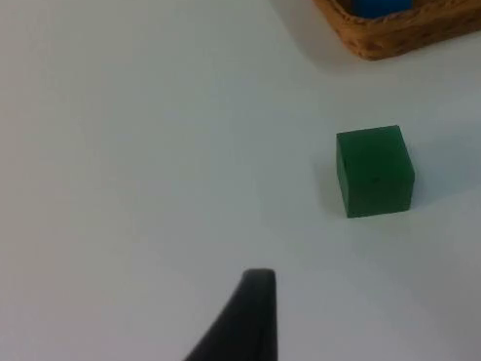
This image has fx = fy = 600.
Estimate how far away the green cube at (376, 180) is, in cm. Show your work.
Actual size ≈ 6.5 cm
Endpoints: (369, 129), (381, 213)
Size in pixels = √((381 - 369)² + (213 - 129)²) = 85 px
Depth = focal length × actual size / size in pixels = 600 × 6.5 / 85 = 45.9 cm
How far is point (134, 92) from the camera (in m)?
0.565
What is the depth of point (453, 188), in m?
0.476
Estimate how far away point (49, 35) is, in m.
0.625
